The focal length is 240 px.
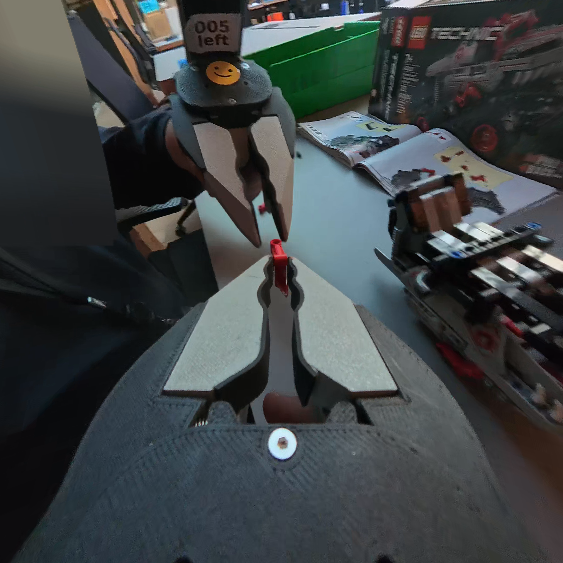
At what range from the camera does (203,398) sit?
0.206 feet

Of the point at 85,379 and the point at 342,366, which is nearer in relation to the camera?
the point at 342,366

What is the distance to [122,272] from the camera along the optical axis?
28.7 centimetres

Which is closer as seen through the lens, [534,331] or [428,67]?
[534,331]

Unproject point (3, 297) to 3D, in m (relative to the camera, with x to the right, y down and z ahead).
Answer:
(-0.222, 0.013, 0.189)

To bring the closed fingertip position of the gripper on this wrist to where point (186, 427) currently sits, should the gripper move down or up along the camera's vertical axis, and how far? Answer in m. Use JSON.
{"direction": "down", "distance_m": 0.048}

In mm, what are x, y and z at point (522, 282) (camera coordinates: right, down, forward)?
(122, 0, 119)

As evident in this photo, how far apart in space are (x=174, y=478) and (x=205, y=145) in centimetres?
18.8

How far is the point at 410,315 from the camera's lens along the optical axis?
0.20 meters

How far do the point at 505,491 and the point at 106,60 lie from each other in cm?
178.0

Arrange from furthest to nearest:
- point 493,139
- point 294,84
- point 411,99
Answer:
point 294,84, point 411,99, point 493,139

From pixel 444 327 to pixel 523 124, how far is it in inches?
10.58

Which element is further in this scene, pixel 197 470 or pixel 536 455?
pixel 536 455

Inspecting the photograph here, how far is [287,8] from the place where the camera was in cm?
333.9

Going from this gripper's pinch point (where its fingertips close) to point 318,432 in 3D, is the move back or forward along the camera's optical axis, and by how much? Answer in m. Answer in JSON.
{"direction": "back", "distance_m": 0.101}

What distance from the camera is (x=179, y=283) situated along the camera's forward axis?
401 millimetres

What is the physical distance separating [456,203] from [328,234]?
133 mm

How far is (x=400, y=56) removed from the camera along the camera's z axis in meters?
0.35

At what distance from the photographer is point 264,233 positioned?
30.0cm

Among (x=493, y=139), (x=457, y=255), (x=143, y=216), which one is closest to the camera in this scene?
(x=457, y=255)

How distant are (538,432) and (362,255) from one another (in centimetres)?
17.1

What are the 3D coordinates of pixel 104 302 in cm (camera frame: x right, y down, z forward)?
(-18.6, 2.2, 24.8)

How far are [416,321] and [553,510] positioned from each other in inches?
4.49

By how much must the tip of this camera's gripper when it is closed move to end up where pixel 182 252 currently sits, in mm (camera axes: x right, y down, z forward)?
(-185, -40, 291)

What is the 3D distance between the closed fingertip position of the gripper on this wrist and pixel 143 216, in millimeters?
372

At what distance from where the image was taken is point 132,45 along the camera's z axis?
276.9 cm

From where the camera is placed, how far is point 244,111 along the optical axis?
0.610ft
